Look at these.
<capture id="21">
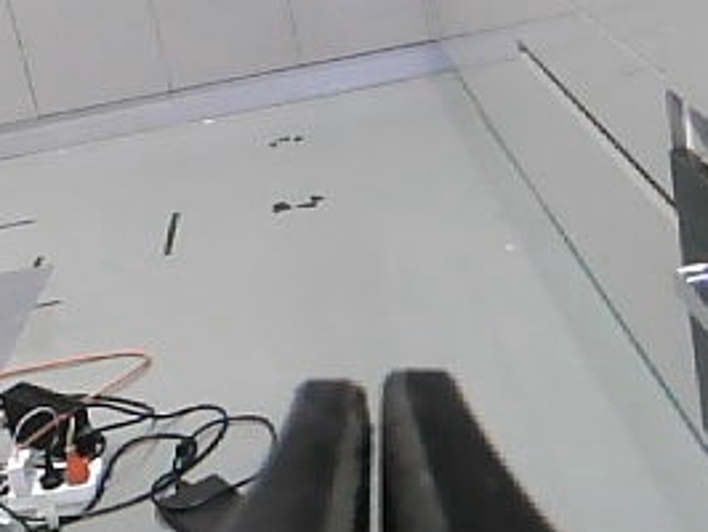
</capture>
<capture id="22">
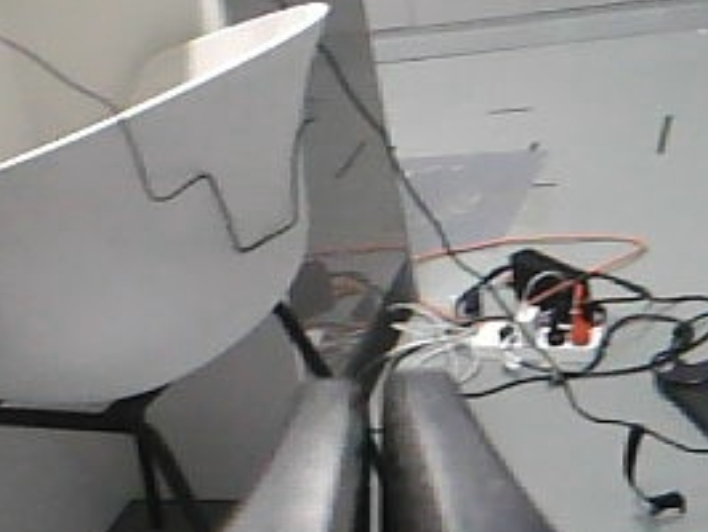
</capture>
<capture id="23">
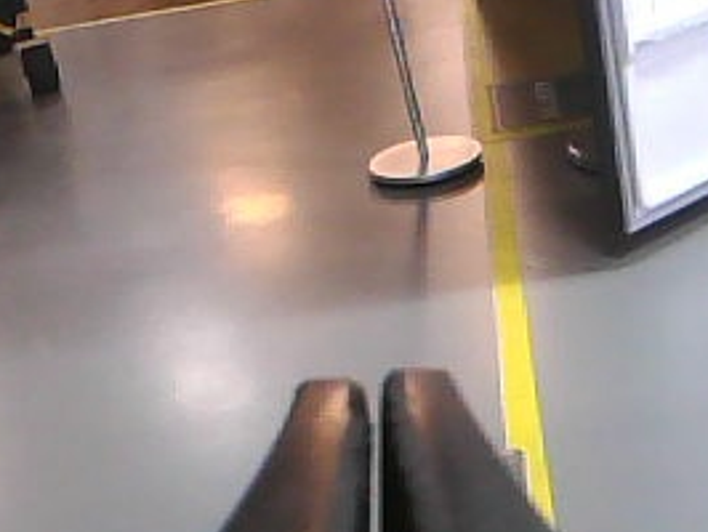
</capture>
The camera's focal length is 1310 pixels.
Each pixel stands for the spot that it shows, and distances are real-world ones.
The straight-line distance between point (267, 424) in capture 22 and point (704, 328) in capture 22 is 76 cm.
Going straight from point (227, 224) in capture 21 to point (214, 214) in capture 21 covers 11 cm.
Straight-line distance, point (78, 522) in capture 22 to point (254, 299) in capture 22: 67 cm.
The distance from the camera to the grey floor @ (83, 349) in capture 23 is 252 cm.
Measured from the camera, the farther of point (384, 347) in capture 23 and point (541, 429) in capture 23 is point (384, 347) in capture 23.
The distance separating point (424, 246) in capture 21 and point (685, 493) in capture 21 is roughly 104 cm.
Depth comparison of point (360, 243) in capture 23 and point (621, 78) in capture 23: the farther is point (360, 243) in capture 23.
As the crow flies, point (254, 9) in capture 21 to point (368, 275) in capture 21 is 144 cm.
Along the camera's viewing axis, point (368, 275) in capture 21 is 263 cm out.
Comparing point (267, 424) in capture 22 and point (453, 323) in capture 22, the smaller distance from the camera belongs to point (267, 424) in capture 22.
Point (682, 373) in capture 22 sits 204 cm from the camera.
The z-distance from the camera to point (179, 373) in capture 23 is 234 cm.
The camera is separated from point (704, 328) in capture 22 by 219 cm.
